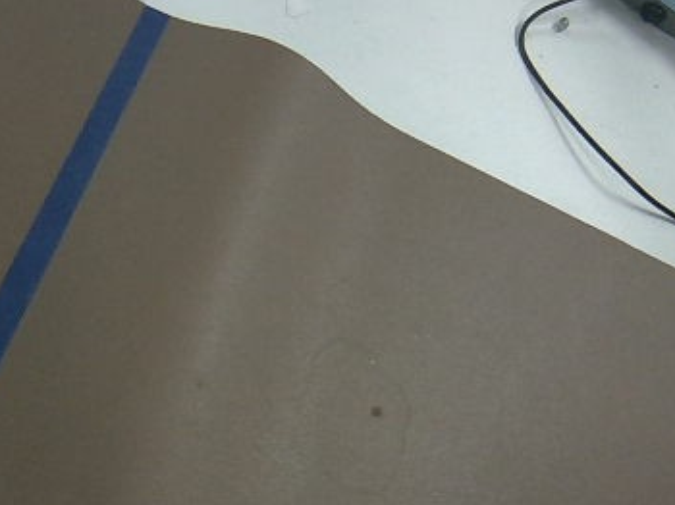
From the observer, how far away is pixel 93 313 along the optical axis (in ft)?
0.874

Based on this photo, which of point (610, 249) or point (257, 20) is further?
point (257, 20)

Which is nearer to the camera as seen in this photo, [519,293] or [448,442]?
[448,442]

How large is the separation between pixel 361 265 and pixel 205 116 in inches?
3.01

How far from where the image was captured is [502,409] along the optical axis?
316 mm

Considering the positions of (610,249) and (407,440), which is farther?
(610,249)

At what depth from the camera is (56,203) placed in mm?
278

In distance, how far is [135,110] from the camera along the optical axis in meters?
0.308

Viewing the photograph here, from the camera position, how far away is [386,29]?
544 millimetres

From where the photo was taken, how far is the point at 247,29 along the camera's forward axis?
0.497 meters

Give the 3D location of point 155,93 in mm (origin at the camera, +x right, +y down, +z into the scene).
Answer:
(-64, -56, 315)

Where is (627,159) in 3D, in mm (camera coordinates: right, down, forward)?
(177, -57, 581)

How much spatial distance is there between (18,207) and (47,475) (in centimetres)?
8.5

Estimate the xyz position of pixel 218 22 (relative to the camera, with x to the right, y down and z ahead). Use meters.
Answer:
(-0.064, -0.124, 0.490)

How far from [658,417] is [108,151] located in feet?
0.728

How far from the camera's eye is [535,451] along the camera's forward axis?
0.313 m

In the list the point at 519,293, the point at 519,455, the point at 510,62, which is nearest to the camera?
the point at 519,455

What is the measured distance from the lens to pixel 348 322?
305 millimetres

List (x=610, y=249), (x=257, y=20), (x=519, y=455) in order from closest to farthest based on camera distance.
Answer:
(x=519, y=455) → (x=610, y=249) → (x=257, y=20)

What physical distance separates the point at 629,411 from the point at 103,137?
213 millimetres

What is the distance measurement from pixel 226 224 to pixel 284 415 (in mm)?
68

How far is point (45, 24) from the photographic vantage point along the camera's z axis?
30.9cm

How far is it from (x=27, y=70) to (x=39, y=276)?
0.078 metres
